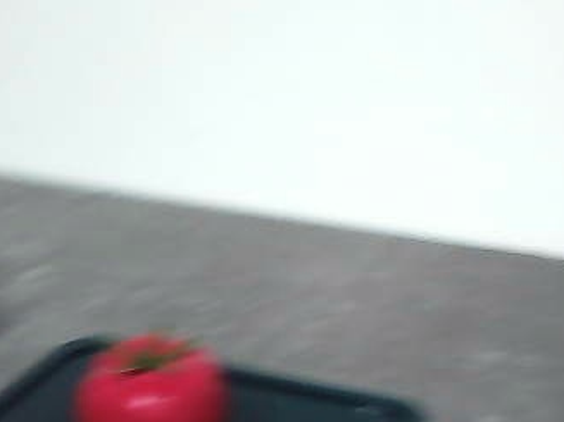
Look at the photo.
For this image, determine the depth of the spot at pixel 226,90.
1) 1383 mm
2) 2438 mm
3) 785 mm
3)
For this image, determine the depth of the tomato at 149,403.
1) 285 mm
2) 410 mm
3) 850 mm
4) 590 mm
2)
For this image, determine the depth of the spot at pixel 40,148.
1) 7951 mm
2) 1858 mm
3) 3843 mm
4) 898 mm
4)
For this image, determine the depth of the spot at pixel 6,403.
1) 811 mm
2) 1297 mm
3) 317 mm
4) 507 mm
4)
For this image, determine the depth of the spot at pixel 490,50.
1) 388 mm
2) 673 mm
2)
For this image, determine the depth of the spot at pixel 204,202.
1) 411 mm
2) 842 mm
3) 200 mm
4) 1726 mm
2)
